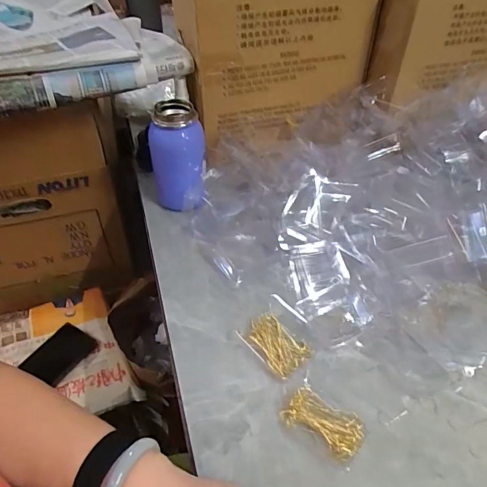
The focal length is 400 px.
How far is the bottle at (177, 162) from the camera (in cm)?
55.3
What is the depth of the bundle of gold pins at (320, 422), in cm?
36.8
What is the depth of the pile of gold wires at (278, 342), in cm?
42.7
